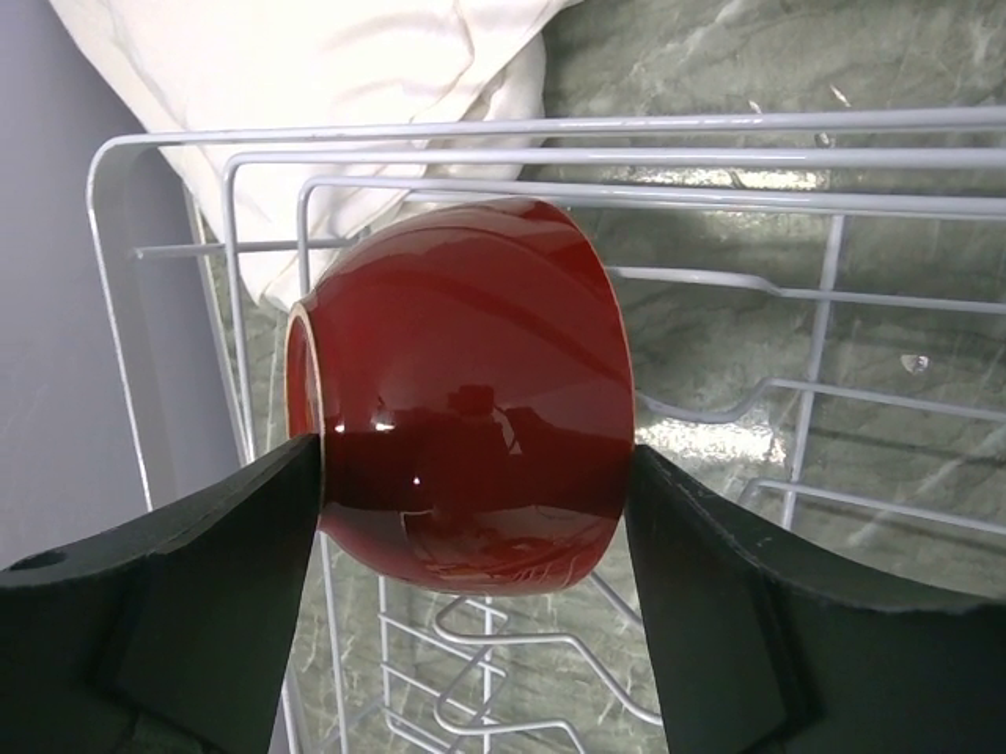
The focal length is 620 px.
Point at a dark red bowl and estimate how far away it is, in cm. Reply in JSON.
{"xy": [459, 369], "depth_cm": 12.9}
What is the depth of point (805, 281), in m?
0.20
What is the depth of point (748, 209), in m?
0.20
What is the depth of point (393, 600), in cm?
33.3
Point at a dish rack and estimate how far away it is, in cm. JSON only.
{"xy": [459, 723], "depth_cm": 33.7}
